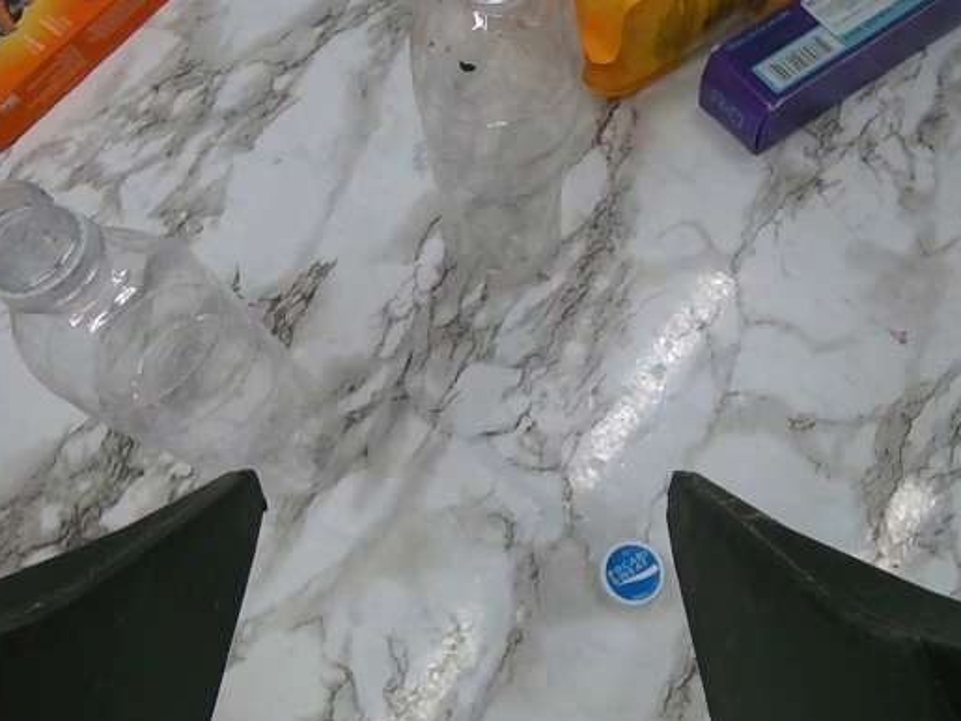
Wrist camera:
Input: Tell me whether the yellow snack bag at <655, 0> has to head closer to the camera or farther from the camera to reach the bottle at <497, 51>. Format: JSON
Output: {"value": "closer"}
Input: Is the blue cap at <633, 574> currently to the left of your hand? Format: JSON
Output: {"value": false}
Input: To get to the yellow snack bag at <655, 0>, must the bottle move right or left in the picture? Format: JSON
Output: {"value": "right"}
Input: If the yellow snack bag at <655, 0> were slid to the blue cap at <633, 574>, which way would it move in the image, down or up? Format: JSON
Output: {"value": "down"}
